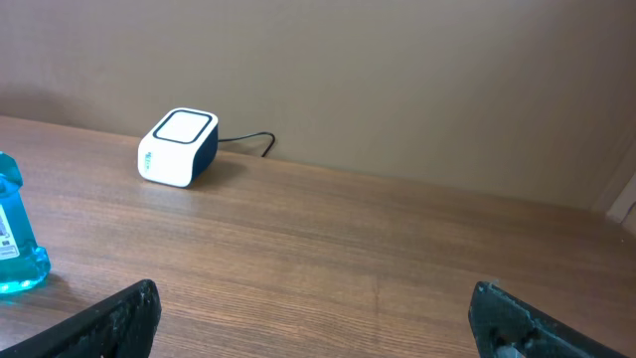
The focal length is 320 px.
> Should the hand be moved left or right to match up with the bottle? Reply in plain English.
Horizontally, the bottle is offset from the gripper to the left.
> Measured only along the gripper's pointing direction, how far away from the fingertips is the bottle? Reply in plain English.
The axial distance from the jaws to the bottle is 15.1 centimeters.
